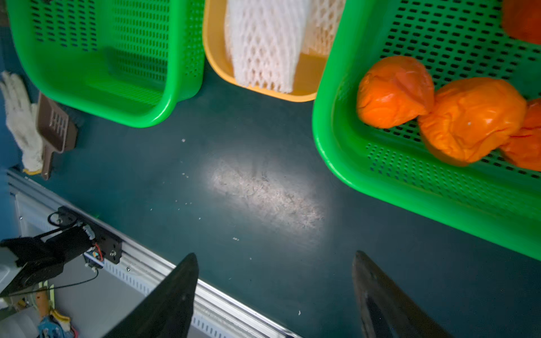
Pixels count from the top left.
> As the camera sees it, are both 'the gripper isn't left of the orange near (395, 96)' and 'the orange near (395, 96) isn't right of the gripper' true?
No
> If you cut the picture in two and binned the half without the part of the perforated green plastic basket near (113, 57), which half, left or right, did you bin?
Right
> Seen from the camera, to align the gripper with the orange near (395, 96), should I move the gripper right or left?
Right
